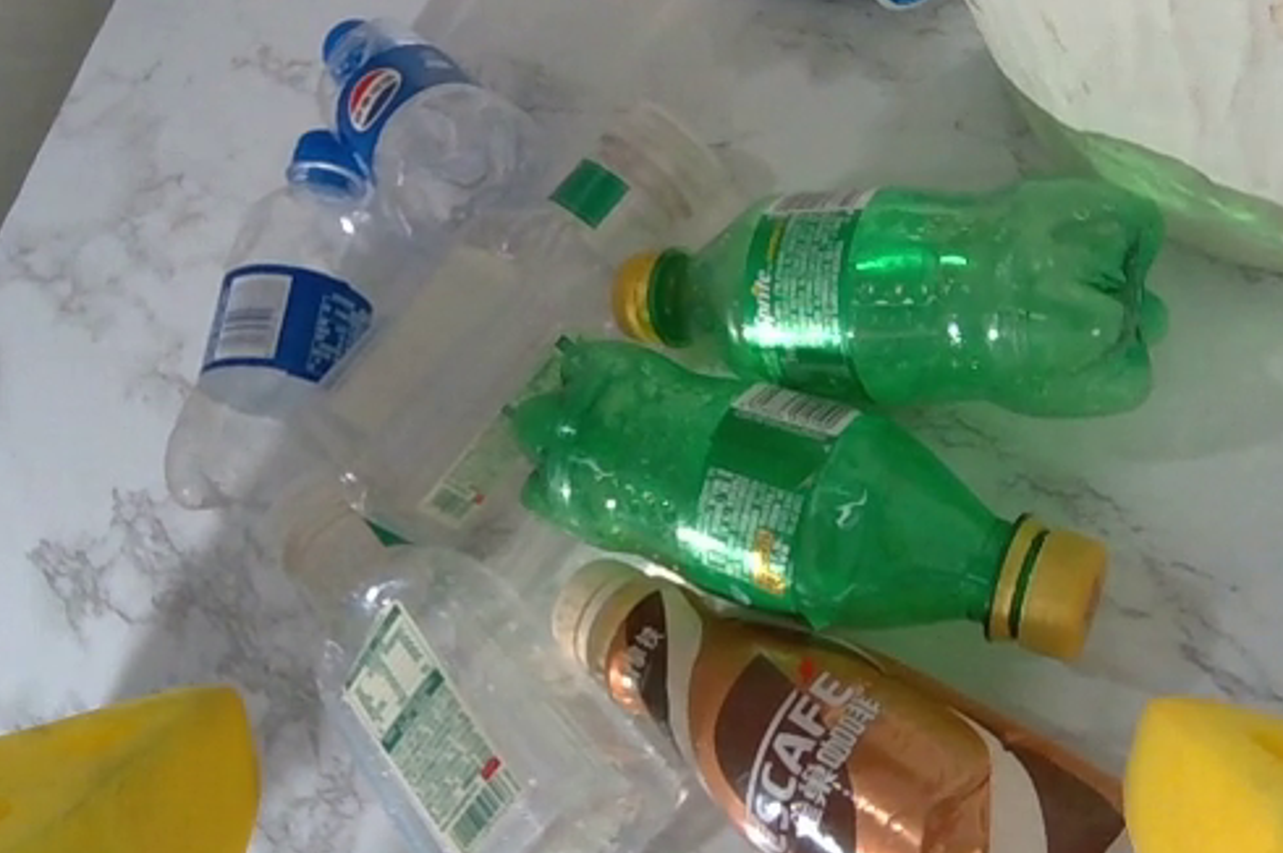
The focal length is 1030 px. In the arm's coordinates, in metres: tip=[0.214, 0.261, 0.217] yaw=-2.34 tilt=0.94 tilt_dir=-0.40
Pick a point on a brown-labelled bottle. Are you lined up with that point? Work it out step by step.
Brown-labelled bottle: at (857, 765)
Spot straight below the gripper: (1006, 790)
Error right in the picture ≈ -0.031 m
Error up in the picture ≈ 0.005 m
Picture right, in the arm's axes = (cos(yaw), sin(yaw)) = (cos(-2.34), sin(-2.34)) = (-0.696, -0.718)
Picture up, in the arm's axes = (-sin(yaw), cos(yaw)) = (0.718, -0.696)
Move = error right × picture right + error up × picture up = -0.031 × (-0.696, -0.718) + 0.005 × (0.718, -0.696) = (0.025, 0.019) m
New position = tip + move = (0.214, 0.261) + (0.025, 0.019) = (0.239, 0.280) m
Length of the move = √(0.025² + 0.019²) = 0.031 m
Lined up (within 0.02 m)? 0.031 ≥ 0.02, so no
